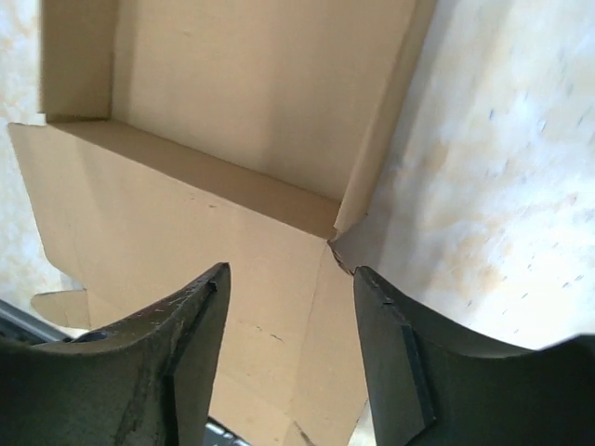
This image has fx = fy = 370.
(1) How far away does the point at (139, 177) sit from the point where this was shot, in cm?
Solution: 25.7 cm
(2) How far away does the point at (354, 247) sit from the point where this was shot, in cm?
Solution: 26.1 cm
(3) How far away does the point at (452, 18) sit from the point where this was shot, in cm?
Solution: 20.9 cm
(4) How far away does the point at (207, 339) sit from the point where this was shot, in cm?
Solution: 11.3 cm
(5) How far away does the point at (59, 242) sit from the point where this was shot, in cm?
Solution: 35.6 cm
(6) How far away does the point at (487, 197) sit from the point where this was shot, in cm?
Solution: 21.9 cm
